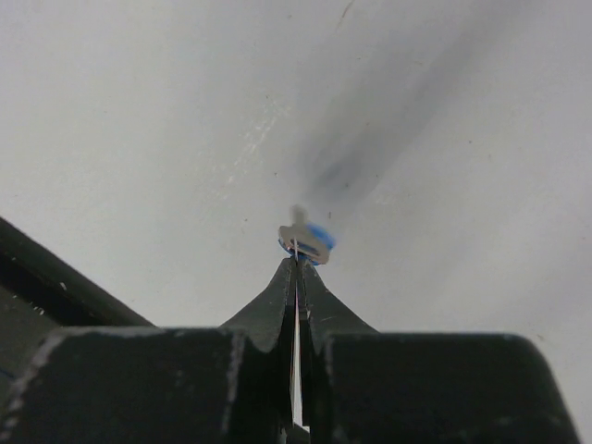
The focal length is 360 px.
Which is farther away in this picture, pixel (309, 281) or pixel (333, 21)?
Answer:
Pixel (333, 21)
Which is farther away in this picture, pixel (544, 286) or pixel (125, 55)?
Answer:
Pixel (544, 286)
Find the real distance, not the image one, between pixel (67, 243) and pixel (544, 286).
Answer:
Approximately 30.0cm
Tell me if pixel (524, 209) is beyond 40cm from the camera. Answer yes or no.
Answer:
No
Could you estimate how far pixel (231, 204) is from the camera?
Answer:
Approximately 21.4cm
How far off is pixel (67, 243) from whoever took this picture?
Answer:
Approximately 22.7cm
